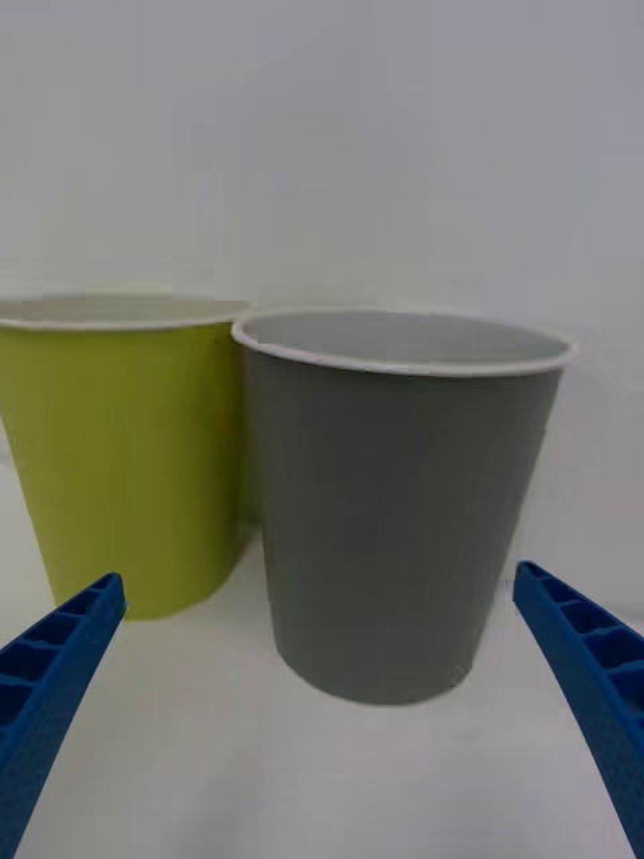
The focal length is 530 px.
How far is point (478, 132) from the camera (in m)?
0.35
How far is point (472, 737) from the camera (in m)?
0.32
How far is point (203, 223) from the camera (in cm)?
44.5
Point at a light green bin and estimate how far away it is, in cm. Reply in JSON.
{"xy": [126, 457], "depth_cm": 34.1}
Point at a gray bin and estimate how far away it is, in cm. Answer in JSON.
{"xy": [403, 510], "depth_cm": 27.3}
